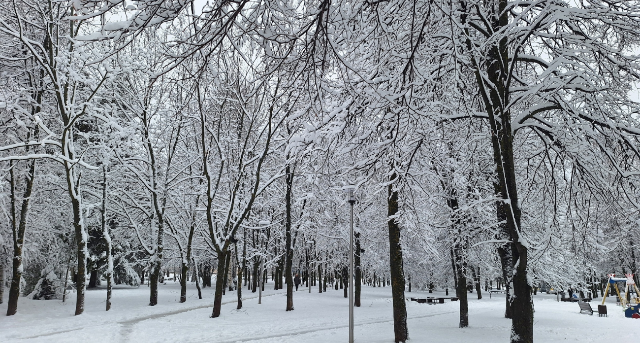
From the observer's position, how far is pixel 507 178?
6574mm

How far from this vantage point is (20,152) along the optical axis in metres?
14.4

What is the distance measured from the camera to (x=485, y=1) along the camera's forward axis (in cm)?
618

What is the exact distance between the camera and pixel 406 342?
9453mm

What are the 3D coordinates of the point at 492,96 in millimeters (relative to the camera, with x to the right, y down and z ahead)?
(3494, -1510, 7031)

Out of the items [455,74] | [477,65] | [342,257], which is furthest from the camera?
[342,257]

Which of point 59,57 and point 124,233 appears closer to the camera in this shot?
point 59,57

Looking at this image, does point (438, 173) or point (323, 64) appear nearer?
point (323, 64)

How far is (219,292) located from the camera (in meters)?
14.2

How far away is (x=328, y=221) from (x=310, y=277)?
576 inches

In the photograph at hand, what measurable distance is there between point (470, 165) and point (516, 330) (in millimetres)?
3762

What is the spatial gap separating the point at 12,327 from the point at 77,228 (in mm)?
3787

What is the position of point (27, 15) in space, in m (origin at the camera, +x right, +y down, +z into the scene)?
(-11.48, -6.13, 13.62)

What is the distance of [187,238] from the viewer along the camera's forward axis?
68.3 feet

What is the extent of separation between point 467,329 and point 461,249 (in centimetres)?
299

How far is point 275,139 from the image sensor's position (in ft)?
43.2

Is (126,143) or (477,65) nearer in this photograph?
(477,65)

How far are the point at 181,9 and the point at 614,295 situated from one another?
2421 inches

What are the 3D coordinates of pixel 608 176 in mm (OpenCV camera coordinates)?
(6501, 105, 7832)

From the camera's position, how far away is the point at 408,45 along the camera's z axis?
6.12 m

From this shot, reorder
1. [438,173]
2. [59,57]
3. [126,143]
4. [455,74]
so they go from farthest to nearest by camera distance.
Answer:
[126,143] > [59,57] > [438,173] > [455,74]

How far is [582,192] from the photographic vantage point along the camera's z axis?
6.89 metres

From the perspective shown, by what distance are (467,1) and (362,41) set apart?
1799 millimetres
